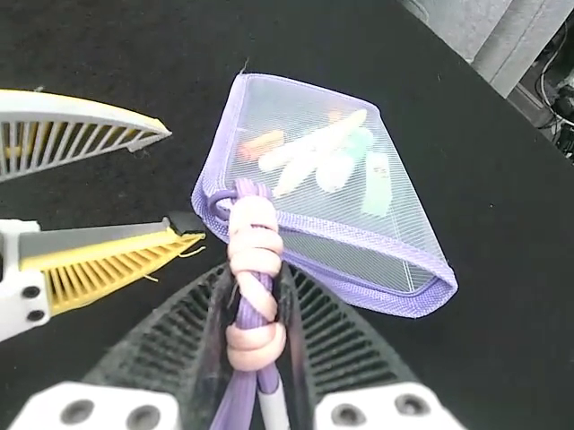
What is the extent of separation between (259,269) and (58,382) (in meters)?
0.206

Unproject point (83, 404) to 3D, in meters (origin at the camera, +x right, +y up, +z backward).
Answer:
(-0.039, -0.036, -0.076)

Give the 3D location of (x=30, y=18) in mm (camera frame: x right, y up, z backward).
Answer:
(-234, 174, -355)

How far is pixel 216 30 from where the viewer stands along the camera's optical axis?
1.273 ft

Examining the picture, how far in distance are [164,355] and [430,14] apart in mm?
619

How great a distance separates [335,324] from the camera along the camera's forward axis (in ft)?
0.333

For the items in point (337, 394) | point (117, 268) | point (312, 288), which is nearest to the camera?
point (337, 394)

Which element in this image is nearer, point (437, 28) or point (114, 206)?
point (114, 206)

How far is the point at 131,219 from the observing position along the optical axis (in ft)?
0.986

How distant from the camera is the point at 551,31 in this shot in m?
0.545

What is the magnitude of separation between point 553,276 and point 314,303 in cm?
34.1

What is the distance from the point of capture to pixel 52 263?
0.152 metres

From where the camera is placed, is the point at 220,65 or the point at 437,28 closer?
the point at 220,65

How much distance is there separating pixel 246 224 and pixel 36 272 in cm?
7.9

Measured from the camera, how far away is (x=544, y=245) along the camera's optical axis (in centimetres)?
37.4

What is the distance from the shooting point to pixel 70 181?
0.997 ft

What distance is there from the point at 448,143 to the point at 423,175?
0.049m

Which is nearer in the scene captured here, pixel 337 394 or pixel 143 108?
pixel 337 394

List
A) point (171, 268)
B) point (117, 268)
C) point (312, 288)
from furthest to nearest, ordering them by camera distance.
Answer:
1. point (171, 268)
2. point (117, 268)
3. point (312, 288)

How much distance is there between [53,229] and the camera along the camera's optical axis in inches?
11.33

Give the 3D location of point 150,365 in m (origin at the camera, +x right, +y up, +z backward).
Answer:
(-0.031, -0.032, -0.087)

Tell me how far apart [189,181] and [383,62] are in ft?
0.782

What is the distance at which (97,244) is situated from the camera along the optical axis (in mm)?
167
